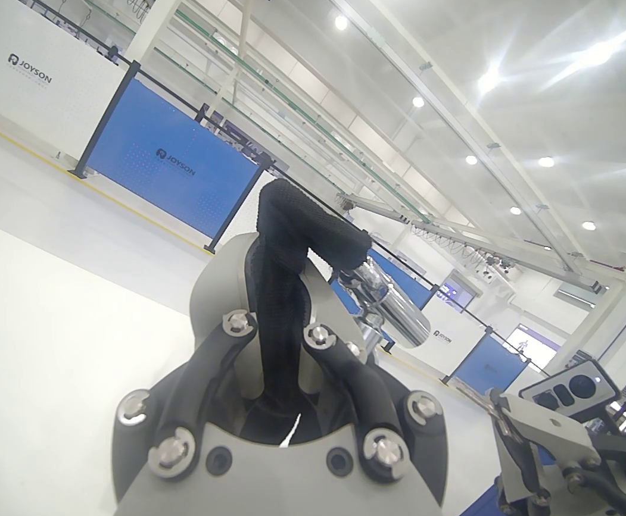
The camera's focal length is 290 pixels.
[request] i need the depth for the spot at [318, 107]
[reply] 5696 millimetres.
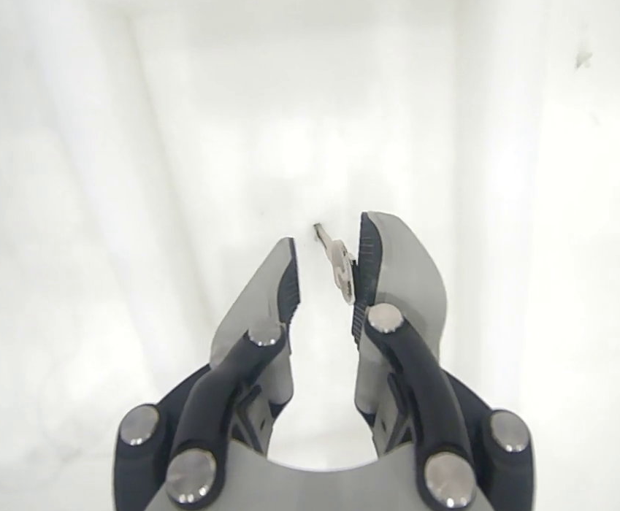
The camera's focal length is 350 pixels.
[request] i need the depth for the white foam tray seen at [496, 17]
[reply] 132 millimetres.
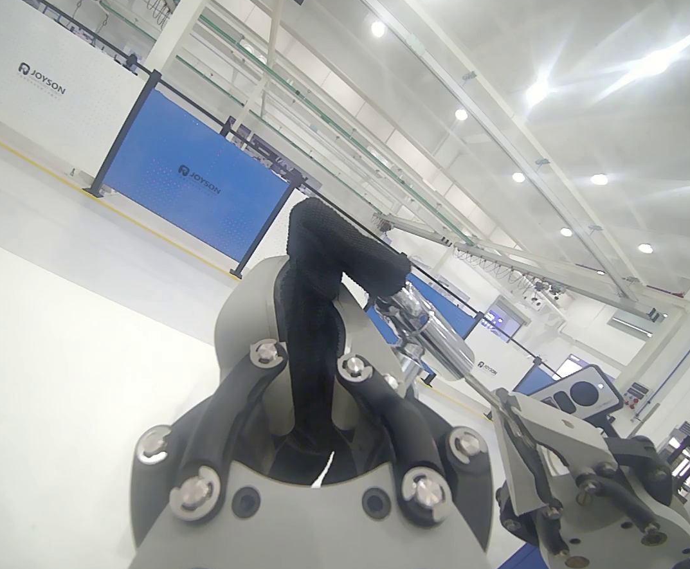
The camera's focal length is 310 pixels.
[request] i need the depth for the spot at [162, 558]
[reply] 48 millimetres.
